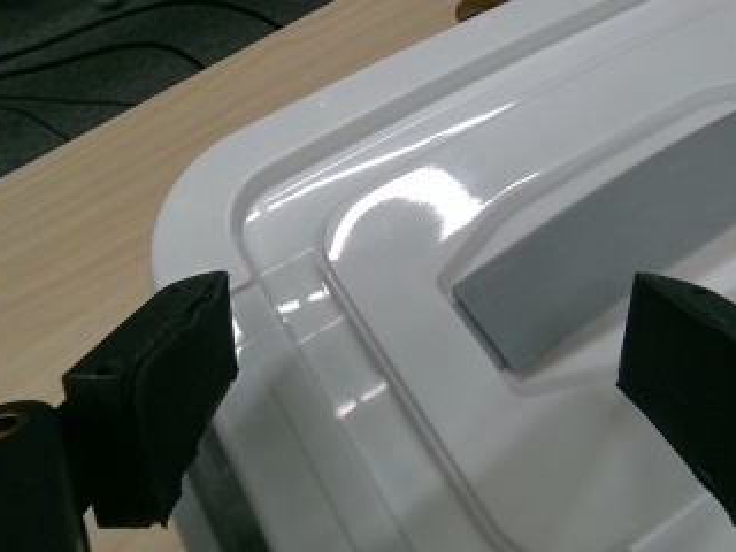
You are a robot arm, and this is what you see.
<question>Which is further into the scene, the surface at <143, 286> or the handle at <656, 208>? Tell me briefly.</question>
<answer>The surface at <143, 286>, by depth.</answer>
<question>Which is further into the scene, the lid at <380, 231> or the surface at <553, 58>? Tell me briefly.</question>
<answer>The surface at <553, 58>, by depth.</answer>
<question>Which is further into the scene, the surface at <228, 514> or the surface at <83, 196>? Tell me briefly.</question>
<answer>The surface at <83, 196>, by depth.</answer>
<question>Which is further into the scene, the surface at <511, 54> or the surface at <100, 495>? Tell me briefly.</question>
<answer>The surface at <511, 54>, by depth.</answer>
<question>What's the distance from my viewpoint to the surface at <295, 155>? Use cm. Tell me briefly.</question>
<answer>About 14.3 centimeters.</answer>
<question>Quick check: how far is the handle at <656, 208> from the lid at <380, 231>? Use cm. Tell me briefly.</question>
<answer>Approximately 7.6 centimeters.</answer>
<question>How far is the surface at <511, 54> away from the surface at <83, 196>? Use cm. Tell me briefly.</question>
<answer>Around 25.8 centimeters.</answer>
